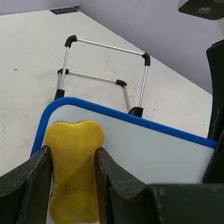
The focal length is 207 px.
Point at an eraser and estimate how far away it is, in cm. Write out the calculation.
Position in the image: (74, 168)
Opposite edges: (73, 124), (78, 221)
Apparent span = √((78 − 73)² + (221 − 124)²) = 97 px
Physical span ≈ 6.8 cm
Distance = focal length × physical span / apparent span = 207 × 6.8 / 97 = 14.5 cm
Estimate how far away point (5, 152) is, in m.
0.30
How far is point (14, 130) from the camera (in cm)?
32.7
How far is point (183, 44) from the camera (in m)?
0.59
